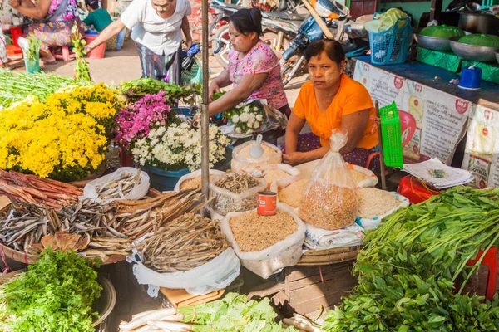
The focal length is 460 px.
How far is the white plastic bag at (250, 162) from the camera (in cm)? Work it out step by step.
Opposite edges: (230, 166), (281, 150)
Physical size ≈ 37.8 cm
Size in the image = √((281 - 230)² + (166 - 150)²) = 53 px
Depth = focal length × physical size / size in the image = 460 × 37.8 / 53 = 328.1 cm
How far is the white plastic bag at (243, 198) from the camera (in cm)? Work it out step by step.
Opposite edges: (209, 186), (266, 186)
Physical size ≈ 35.2 cm
Size in the image = 266 - 209 = 57 px
Depth = focal length × physical size / size in the image = 460 × 35.2 / 57 = 284.1 cm
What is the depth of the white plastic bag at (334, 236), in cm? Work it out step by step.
Opposite edges: (305, 237), (363, 235)
Physical size ≈ 33.3 cm
Size in the image = √((363 - 305)² + (237 - 235)²) = 58 px
Depth = focal length × physical size / size in the image = 460 × 33.3 / 58 = 264.1 cm
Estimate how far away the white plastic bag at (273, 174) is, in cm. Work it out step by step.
Opposite edges: (252, 174), (299, 173)
Physical size ≈ 32.4 cm
Size in the image = √((299 - 252)² + (174 - 173)²) = 47 px
Depth = focal length × physical size / size in the image = 460 × 32.4 / 47 = 317.1 cm
